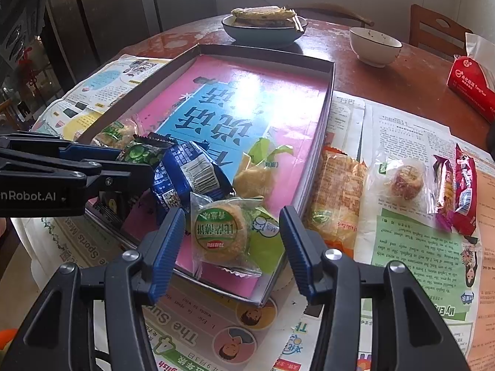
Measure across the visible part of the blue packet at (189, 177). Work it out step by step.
Physical size: about 5.0 cm
Opposite edges: (156, 199), (214, 162)
Size in the image = sqrt((214 - 156)^2 + (199 - 162)^2) = 69 px
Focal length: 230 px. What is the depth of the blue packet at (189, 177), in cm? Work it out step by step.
Distance from the camera = focal length * physical size / size in the image = 230 * 5.0 / 69 = 16.7 cm
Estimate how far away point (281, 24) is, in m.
0.399
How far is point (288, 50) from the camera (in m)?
0.413
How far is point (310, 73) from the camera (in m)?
0.296
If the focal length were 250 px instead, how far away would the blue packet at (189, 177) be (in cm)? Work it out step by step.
Distance from the camera = focal length * physical size / size in the image = 250 * 5.0 / 69 = 18.1 cm
